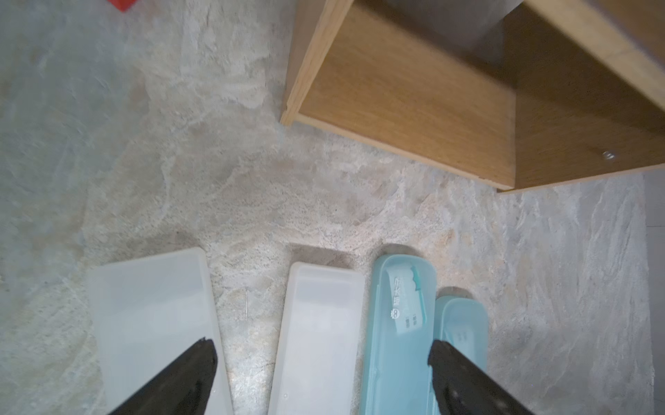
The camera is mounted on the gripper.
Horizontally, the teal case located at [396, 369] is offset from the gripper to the right.
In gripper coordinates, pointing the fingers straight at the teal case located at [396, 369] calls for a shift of 7.2 centimeters to the right and 14.3 centimeters down.
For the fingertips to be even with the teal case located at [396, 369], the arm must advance 8.0 centimeters.
